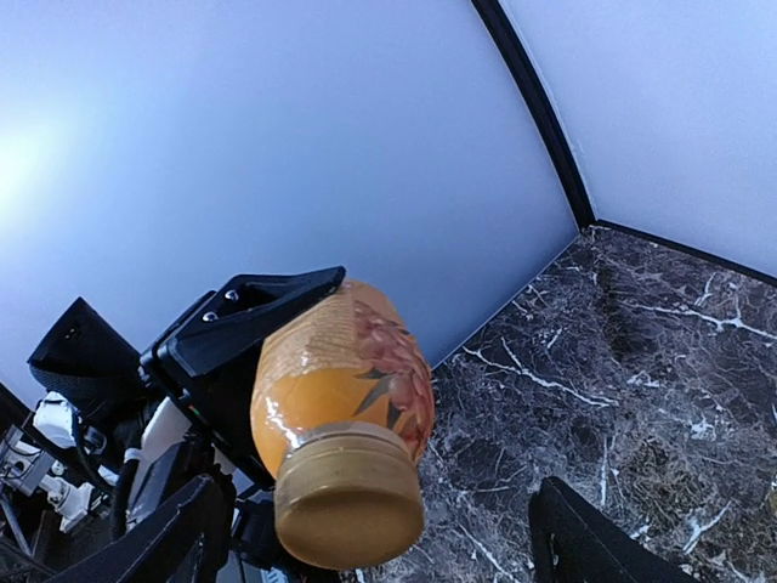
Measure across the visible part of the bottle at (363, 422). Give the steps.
Real size ≈ 5.8 cm
Endpoints: (252, 434), (432, 415)
Size in the image = √((432 − 252)² + (434 − 415)²) = 181 px
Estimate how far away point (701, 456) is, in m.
0.331
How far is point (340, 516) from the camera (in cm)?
8.9
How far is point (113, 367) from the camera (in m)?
0.209
